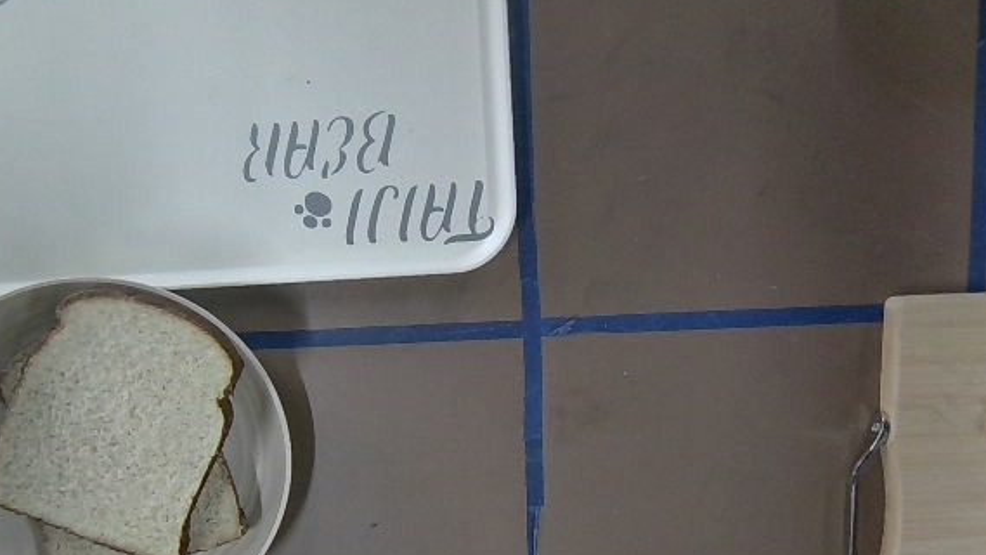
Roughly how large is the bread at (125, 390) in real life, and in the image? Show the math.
True span: about 13.5 cm
Opposite edges: (76, 533), (157, 301)
Apparent span = sqrt((157 - 76)^2 + (533 - 301)^2) = 246 px
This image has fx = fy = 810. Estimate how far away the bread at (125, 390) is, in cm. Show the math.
Distance from the camera = focal length * true span / apparent span = 810 * 13.5 / 246 = 44.5 cm
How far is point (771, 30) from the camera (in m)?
0.41
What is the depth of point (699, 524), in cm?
45.3
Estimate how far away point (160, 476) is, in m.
0.42
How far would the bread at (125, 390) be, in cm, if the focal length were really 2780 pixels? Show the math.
Distance from the camera = focal length * true span / apparent span = 2780 * 13.5 / 246 = 152.6 cm
